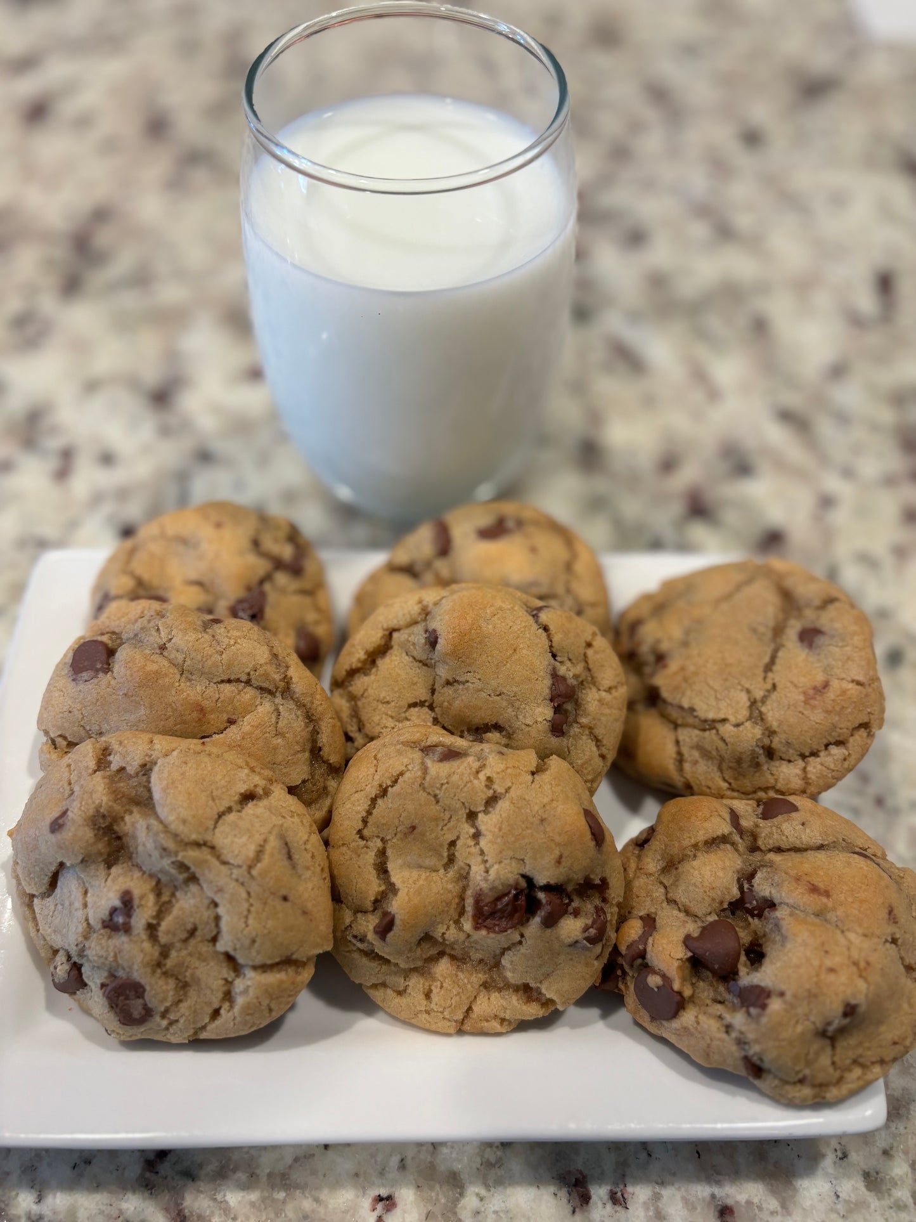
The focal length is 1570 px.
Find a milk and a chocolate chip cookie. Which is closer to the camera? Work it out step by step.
Milk: pixel (408, 300), depth ~ 38.4 cm
Chocolate chip cookie: pixel (171, 887), depth ~ 33.3 cm
Compare the depths: 33.3 < 38.4
Answer: chocolate chip cookie
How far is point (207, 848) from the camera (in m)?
0.331
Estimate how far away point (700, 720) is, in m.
0.381
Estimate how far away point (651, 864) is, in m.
0.361
